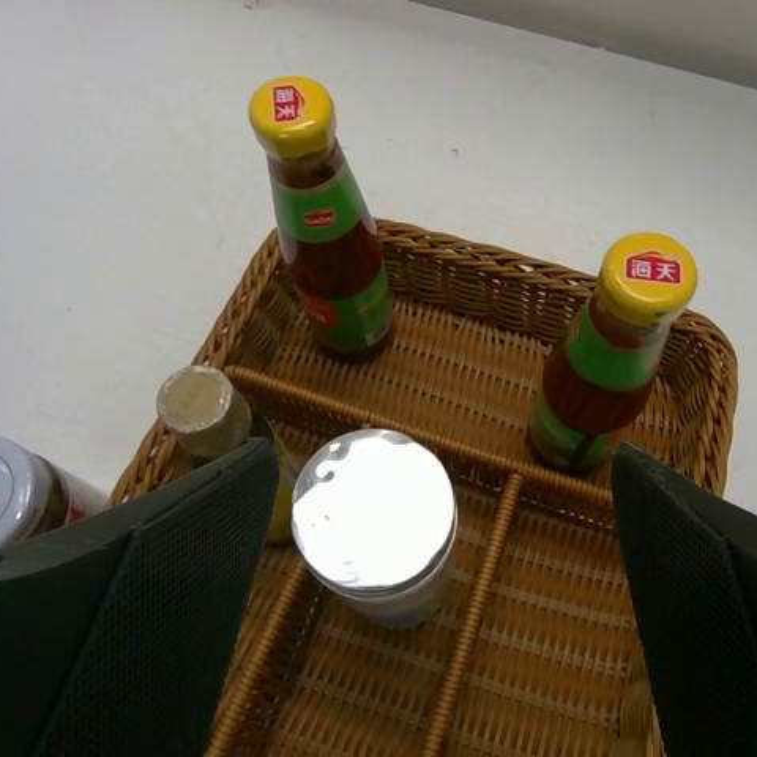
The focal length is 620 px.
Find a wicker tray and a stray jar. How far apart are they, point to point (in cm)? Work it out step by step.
Wicker tray: pixel (525, 666), depth ≈ 32.8 cm
Stray jar: pixel (376, 508), depth ≈ 21.2 cm
Difference in the image plane ≈ 12.4 cm
Depth difference = 32.8 - 21.2 = 11.6 cm
Total distance = sqrt(difference in the image plane^2 + depth difference^2) = sqrt(12.4^2 + 11.6^2) = 17.0 cm
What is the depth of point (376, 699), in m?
0.318
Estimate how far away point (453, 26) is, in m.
0.565
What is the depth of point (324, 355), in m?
0.407
